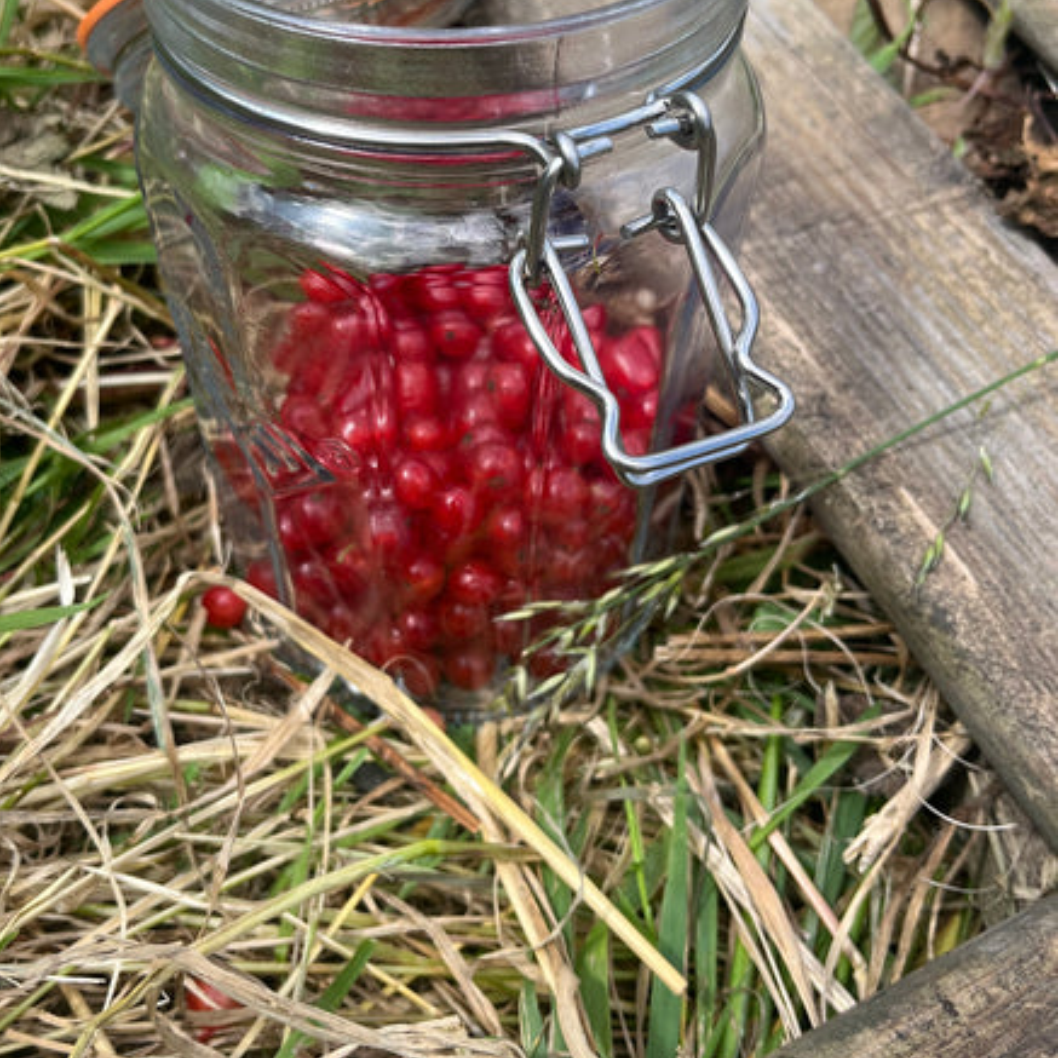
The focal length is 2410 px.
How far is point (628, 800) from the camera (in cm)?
39.4
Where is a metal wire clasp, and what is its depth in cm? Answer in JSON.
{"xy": [708, 286], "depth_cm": 33.4}
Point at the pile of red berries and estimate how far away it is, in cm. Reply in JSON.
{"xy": [444, 468], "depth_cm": 37.8}
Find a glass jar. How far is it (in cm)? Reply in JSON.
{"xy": [446, 199], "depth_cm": 35.0}
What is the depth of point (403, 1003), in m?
0.376
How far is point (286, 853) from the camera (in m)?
0.389
